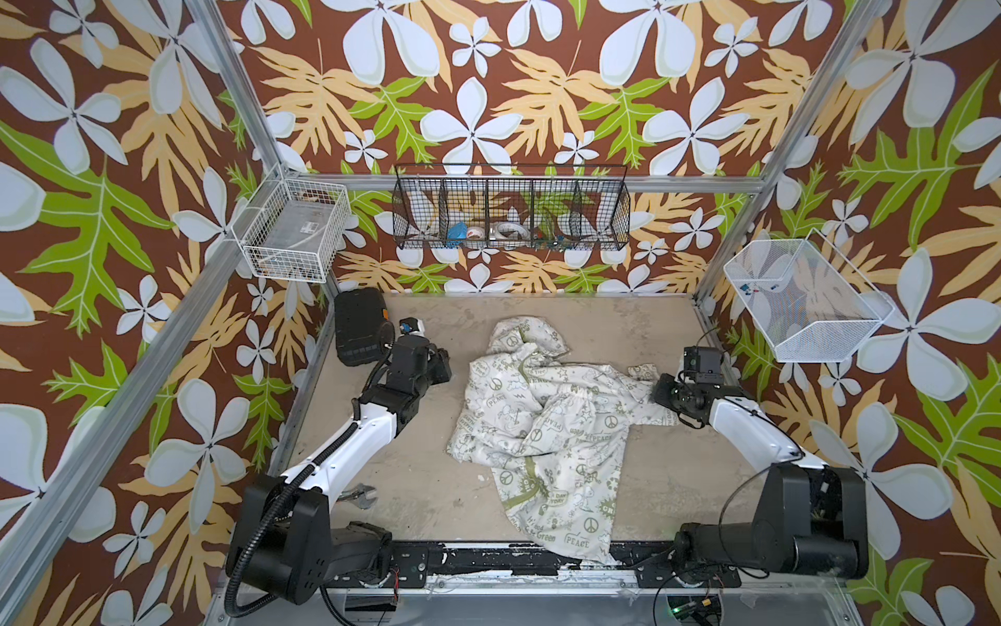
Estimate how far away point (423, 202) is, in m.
0.976
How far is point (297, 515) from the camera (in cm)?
41.5
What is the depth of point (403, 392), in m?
0.648
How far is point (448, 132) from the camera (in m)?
0.873
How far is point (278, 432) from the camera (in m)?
0.962
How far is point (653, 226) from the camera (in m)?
1.077
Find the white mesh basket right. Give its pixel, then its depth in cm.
(807, 304), 83.3 cm
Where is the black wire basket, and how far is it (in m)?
(489, 205), 0.991 m
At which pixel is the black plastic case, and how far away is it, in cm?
(362, 329), 106.5 cm
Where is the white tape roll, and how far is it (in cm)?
(523, 231), 99.2 cm
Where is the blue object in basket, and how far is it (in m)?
(458, 230), 0.945 m
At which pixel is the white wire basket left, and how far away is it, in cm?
(291, 226), 87.7 cm
